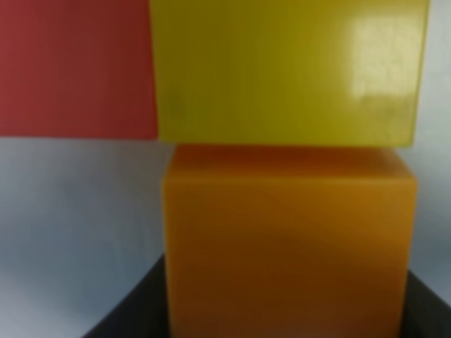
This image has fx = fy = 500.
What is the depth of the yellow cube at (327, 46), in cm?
7.2
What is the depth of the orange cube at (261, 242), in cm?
8.0
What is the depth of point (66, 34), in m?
0.077
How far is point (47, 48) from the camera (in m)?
0.077
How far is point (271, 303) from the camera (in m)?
0.084
